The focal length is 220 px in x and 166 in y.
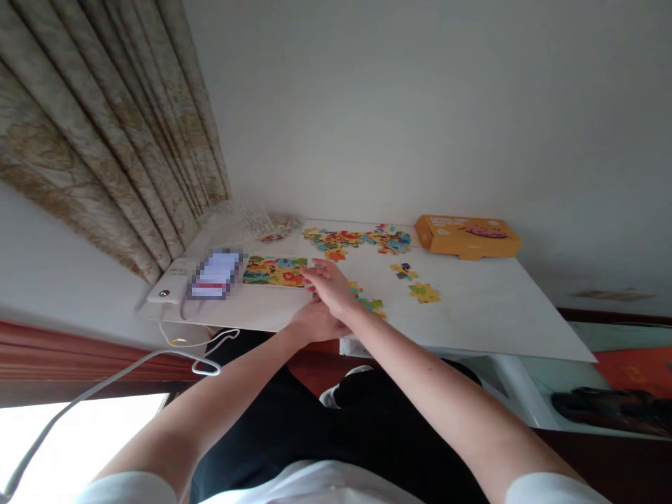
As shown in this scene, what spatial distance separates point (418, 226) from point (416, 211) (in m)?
0.13

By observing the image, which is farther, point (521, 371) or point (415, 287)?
point (521, 371)

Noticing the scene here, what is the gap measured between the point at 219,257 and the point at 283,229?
0.678 ft

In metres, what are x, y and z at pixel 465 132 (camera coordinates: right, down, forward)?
(0.440, -0.552, 0.850)

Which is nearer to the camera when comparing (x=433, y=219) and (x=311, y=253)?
(x=311, y=253)

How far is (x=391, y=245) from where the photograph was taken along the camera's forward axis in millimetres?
662

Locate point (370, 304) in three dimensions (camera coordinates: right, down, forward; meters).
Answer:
(0.072, 0.156, 0.505)

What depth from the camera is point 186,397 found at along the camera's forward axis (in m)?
0.27

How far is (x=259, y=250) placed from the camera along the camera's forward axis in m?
0.58

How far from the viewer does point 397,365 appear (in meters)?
0.32

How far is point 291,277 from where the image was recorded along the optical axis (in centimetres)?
51.4

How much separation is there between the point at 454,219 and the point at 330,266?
0.47 m

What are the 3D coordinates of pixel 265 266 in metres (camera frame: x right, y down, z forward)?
(-0.182, 0.050, 0.536)

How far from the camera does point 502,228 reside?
69.5 centimetres

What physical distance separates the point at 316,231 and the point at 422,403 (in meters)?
0.52

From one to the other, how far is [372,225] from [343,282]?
1.313 ft

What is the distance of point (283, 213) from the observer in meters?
0.68

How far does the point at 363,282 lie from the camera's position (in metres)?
0.55

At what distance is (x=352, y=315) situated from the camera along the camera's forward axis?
343mm

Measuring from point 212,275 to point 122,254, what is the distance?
0.571 feet

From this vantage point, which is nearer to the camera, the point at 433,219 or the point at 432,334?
the point at 432,334
